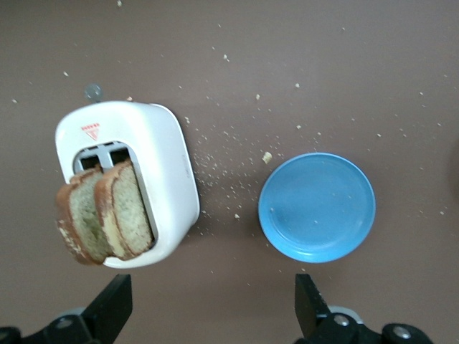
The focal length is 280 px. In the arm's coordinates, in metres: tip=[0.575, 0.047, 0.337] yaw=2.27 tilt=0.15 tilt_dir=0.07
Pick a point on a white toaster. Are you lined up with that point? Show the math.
White toaster: pixel (105, 132)
Going straight down, the gripper lands at: (243, 169)
Gap right in the image ≈ -0.161 m
Gap up in the image ≈ 0.078 m
Image right, in the arm's axes = (cos(yaw), sin(yaw)) = (cos(2.27), sin(2.27)) = (-0.644, 0.765)
Image up, in the arm's axes = (-sin(yaw), cos(yaw)) = (-0.765, -0.644)
Move = gap right × image right + gap up × image up = -0.161 × (-0.644, 0.765) + 0.078 × (-0.765, -0.644) = (0.044, -0.173) m
Goal = tip + move = (0.575, 0.047) + (0.044, -0.173) = (0.619, -0.126) m
Length of the move = √(0.044² + (-0.173)²) = 0.179 m
Lined up (within 0.02 m)? 0.179 ≥ 0.02, so no
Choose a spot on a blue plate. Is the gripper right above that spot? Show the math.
Blue plate: pixel (318, 203)
Going straight down, the gripper lands at: (243, 169)
Gap right in the image ≈ 0.134 m
Gap up in the image ≈ -0.062 m
Image right, in the arm's axes = (cos(yaw), sin(yaw)) = (cos(2.27), sin(2.27)) = (-0.644, 0.765)
Image up, in the arm's axes = (-sin(yaw), cos(yaw)) = (-0.765, -0.644)
Move = gap right × image right + gap up × image up = 0.134 × (-0.644, 0.765) + (-0.062) × (-0.765, -0.644) = (-0.039, 0.142) m
Goal = tip + move = (0.575, 0.047) + (-0.039, 0.142) = (0.536, 0.189) m
Length of the move = √((-0.039)² + 0.142²) = 0.147 m
Lined up (within 0.02 m)? 0.147 ≥ 0.02, so no
